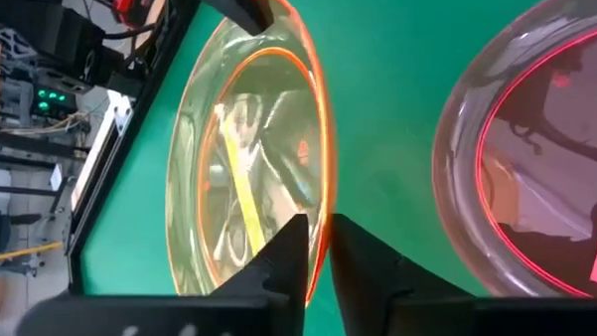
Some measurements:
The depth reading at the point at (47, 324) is 3.5 cm.
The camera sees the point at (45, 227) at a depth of 368.6 cm.
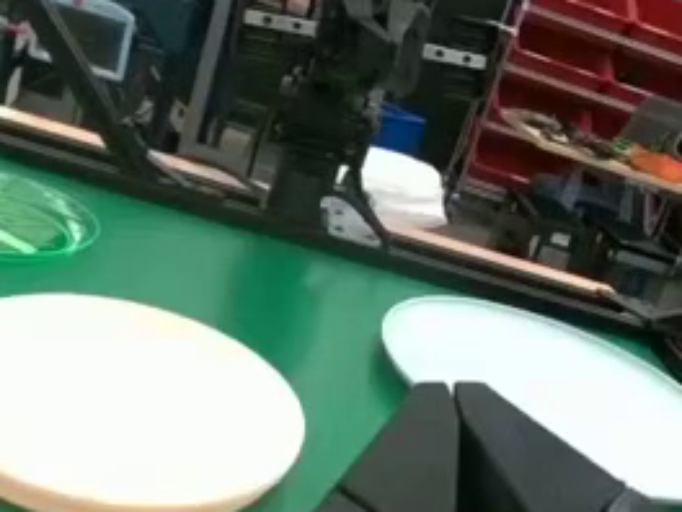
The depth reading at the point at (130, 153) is 70.0 cm.
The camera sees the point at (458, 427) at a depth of 9.0 cm.
